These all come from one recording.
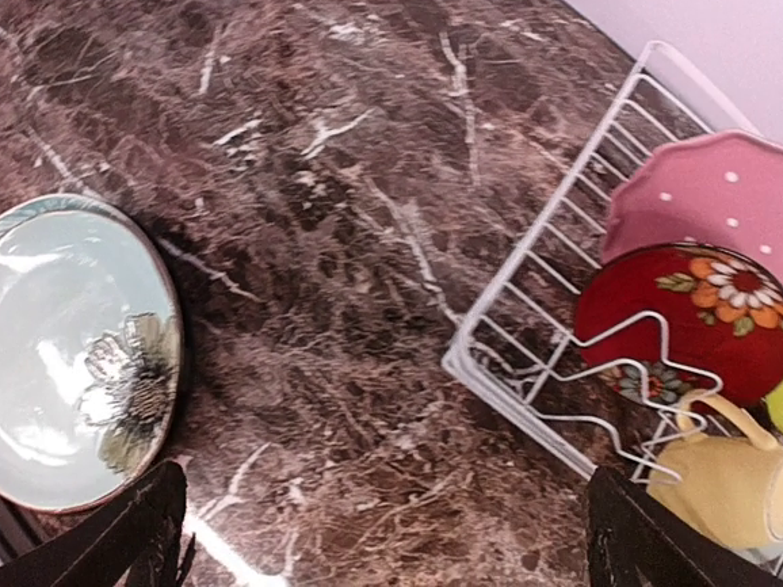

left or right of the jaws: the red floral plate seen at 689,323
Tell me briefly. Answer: From what I can see, right.
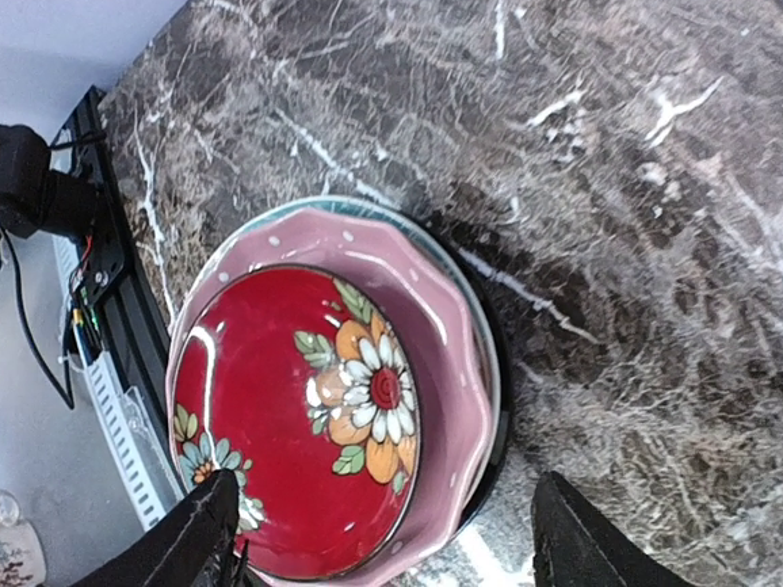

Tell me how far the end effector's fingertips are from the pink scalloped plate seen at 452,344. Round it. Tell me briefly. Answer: 4 inches from the fingertips.
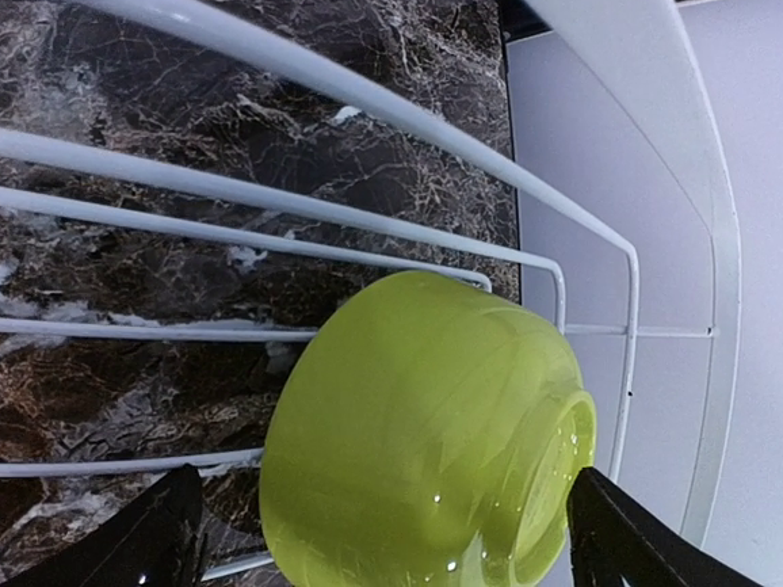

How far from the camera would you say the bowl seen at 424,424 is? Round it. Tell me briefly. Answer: The camera is 4 inches from the bowl seen at 424,424.
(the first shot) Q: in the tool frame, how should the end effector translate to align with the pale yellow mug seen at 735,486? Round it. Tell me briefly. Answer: 8 inches right and 5 inches down, then it's aligned.
